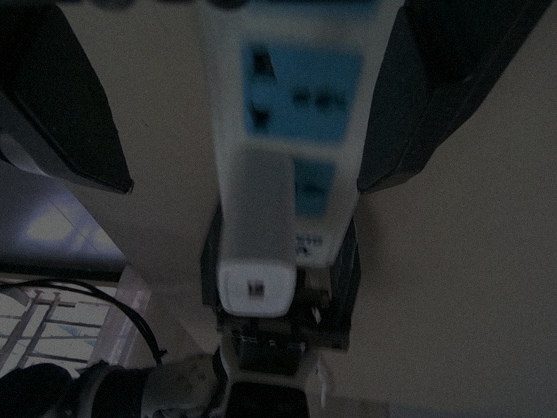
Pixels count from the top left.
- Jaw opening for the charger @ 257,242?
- 0.9 inches.
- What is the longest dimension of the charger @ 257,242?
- 2.4 inches.
